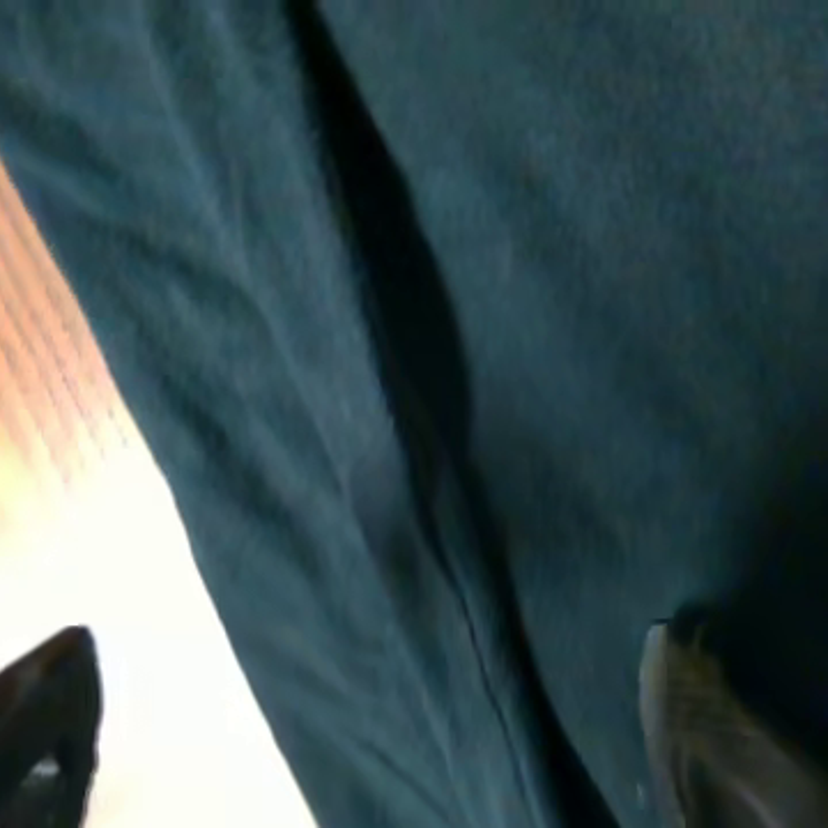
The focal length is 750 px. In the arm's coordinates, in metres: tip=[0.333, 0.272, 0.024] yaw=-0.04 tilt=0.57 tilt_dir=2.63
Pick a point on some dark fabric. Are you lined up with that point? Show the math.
Dark fabric: at (580, 286)
Where the gripper would land: (448, 608)
Offset right in the image ≈ 0.017 m
Offset up in the image ≈ 0.051 m
Image right, in the arm's axes = (cos(yaw), sin(yaw)) = (cos(-0.04), sin(-0.04)) = (0.999, -0.040)
Image up, in the arm's axes = (-sin(yaw), cos(yaw)) = (0.040, 0.999)
Move = offset right × image right + offset up × image up = 0.017 × (0.999, -0.040) + 0.051 × (0.040, 0.999) = (0.019, 0.050) m
New position = tip + move = (0.333, 0.272) + (0.019, 0.050) = (0.352, 0.322) m
Distance to move = √(0.019² + 0.050²) = 0.053 m
Lined up (within 0.02 m)? 0.053 ≥ 0.02, so no
